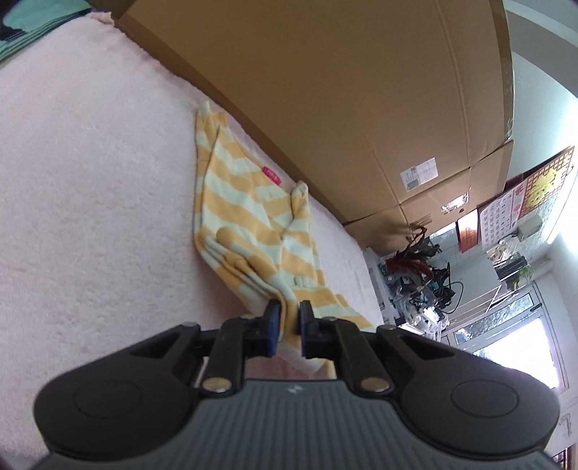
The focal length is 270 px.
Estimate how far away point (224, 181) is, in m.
0.286
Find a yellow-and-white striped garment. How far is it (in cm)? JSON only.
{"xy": [245, 217], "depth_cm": 28.6}
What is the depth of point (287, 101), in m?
0.379
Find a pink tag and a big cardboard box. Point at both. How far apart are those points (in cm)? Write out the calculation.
Pink tag: at (271, 175), depth ≈ 40.8 cm
Big cardboard box: at (343, 90), depth ≈ 36.9 cm
Offset in the image plane ≈ 17.4 cm
Depth offset = 40.8 - 36.9 = 3.9 cm
Distance = √(offset in the image plane² + depth offset²) = √(17.4² + 3.9²) = 17.8 cm
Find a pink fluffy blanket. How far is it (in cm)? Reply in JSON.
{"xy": [90, 162], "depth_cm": 15.4}
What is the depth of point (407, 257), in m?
0.795
